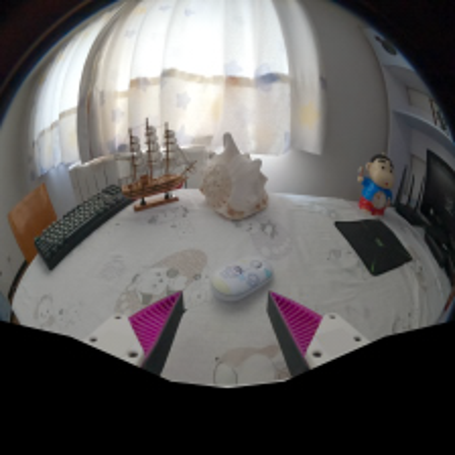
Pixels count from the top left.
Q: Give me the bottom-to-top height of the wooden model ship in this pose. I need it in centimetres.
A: 19
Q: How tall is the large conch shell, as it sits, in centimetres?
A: 14
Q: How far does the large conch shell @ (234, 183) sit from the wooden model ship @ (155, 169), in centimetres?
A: 21
